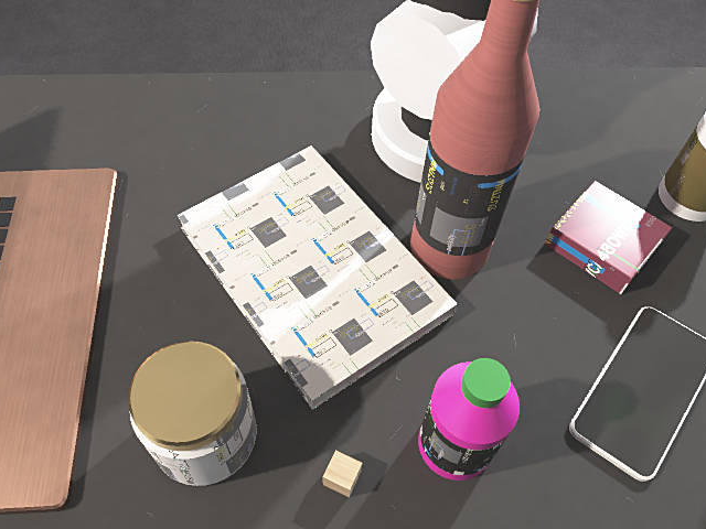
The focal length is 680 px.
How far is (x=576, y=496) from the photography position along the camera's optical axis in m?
0.536

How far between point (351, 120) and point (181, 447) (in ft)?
1.372

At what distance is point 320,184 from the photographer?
66.9 cm

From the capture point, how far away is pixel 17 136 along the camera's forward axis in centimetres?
71.9

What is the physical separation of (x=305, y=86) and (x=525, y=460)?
46.4 centimetres

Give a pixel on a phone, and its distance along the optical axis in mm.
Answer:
(644,393), 575 mm

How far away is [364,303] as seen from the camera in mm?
599

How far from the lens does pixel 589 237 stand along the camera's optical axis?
2.083 feet

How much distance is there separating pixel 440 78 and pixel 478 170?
0.122 m

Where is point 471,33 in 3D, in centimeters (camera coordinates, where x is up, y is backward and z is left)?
(19.1, -56.5, -9.8)

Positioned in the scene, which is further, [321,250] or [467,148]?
[321,250]

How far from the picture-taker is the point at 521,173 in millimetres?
712

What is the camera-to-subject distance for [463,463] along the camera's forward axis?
50.1 cm

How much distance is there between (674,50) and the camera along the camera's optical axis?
2093 millimetres

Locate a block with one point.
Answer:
(342, 473)

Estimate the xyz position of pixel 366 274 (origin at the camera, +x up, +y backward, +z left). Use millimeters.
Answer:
(-9, -615, -12)

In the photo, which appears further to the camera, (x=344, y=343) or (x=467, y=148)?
(x=344, y=343)
